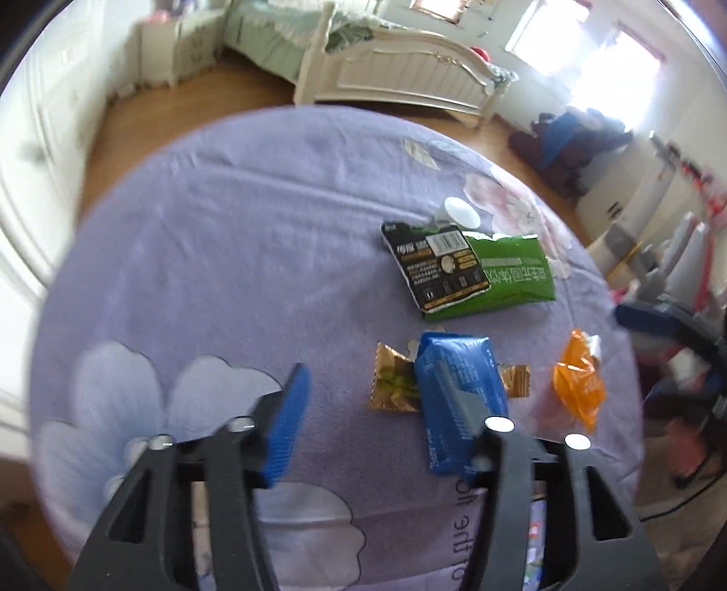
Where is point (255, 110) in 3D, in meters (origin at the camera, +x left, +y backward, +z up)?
(0.621, -1.225, 1.077)

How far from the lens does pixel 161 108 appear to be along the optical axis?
107.7 centimetres

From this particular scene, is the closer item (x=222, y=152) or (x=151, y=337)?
(x=151, y=337)

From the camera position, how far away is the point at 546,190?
189.4 centimetres

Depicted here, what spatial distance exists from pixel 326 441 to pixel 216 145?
220 mm

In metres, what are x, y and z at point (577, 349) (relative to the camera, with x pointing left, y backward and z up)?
(-0.170, -0.175, -0.038)

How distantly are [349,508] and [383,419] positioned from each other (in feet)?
0.158

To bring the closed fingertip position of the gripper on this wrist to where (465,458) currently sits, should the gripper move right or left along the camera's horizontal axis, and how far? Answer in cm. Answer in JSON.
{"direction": "right", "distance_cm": 2.8}

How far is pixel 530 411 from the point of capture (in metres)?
0.154

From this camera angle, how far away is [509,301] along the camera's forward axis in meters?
0.186

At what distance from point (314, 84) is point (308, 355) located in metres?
1.434

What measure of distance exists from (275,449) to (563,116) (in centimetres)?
283.6

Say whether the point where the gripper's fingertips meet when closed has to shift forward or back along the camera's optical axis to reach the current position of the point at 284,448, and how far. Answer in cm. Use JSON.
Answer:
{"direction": "back", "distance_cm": 5.6}

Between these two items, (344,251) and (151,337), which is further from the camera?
(344,251)

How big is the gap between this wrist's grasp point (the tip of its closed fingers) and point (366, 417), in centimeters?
2.1

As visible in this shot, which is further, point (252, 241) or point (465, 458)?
point (252, 241)

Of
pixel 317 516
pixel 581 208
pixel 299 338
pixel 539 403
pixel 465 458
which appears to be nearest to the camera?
pixel 465 458

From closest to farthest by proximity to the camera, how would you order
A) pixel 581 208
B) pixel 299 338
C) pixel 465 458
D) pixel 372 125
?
pixel 465 458 < pixel 299 338 < pixel 372 125 < pixel 581 208

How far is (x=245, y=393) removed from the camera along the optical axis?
0.369 ft

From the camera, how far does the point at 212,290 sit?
0.419 feet

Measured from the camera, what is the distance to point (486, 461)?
6.3 centimetres

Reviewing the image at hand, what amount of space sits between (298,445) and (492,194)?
0.952ft

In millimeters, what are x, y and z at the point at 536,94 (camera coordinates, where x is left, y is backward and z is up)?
(-1932, -2065, 2337)

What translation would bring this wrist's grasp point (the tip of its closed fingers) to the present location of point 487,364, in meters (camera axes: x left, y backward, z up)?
(-0.063, -0.001, 0.003)

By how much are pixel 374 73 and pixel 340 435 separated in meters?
1.679

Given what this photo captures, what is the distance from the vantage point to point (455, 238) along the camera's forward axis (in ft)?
0.595

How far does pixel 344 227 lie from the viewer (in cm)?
17.5
